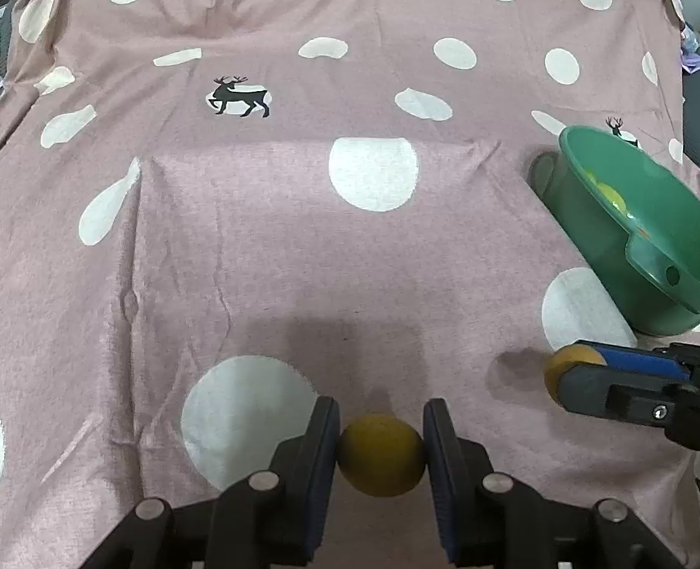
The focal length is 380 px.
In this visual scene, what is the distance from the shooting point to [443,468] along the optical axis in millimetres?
82

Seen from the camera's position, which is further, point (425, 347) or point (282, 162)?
point (282, 162)

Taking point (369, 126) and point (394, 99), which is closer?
point (369, 126)

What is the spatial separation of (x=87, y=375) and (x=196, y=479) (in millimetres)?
68

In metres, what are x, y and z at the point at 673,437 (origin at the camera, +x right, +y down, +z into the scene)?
(0.105, 0.048, 0.084)

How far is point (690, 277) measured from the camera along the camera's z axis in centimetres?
16.4

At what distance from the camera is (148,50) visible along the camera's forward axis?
0.41m

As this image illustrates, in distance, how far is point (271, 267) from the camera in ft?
0.73

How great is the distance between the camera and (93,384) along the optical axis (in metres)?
0.13

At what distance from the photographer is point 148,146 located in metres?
0.26

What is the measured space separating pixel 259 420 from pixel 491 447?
114 millimetres

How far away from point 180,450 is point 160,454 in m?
0.01

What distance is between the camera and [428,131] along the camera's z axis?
358 millimetres

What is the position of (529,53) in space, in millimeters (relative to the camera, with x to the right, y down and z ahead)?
(291, -401, 512)

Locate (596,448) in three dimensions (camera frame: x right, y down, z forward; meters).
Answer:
(0.132, 0.087, 0.161)

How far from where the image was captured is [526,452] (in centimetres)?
16.7

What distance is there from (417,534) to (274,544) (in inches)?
4.14

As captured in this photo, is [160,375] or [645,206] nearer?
[160,375]

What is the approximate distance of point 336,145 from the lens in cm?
26.4

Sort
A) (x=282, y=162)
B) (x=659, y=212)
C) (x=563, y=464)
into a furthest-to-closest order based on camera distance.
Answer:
(x=659, y=212)
(x=282, y=162)
(x=563, y=464)

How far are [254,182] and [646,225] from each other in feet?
1.25

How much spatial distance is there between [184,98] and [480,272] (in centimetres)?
32.7

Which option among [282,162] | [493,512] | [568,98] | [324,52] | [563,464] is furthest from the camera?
[568,98]
